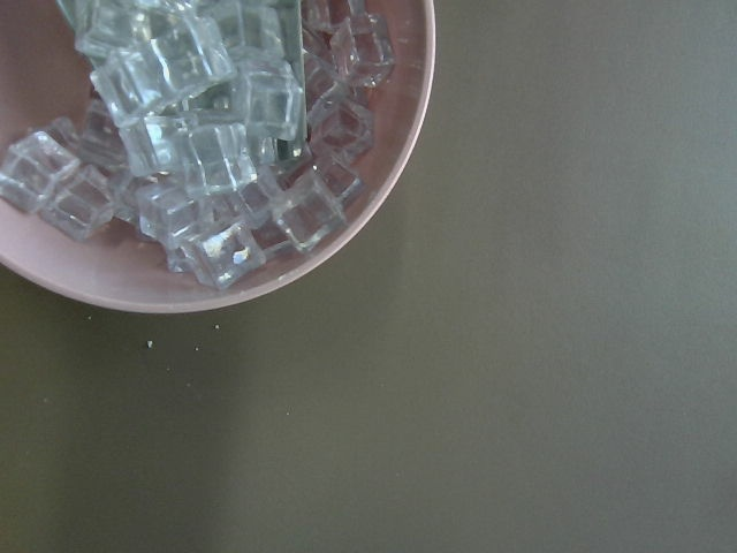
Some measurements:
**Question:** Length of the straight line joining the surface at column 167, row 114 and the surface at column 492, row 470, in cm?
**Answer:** Straight line: 24.8cm.

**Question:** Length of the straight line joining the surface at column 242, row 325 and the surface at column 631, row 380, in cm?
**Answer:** Straight line: 22.2cm.

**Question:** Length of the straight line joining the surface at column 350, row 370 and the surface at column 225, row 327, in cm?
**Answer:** Straight line: 7.3cm.

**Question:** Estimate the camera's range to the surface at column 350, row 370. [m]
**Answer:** Roughly 0.297m.

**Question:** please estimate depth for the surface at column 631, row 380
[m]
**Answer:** I'd say 0.304m.

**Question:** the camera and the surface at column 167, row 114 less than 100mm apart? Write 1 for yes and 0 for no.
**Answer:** 0

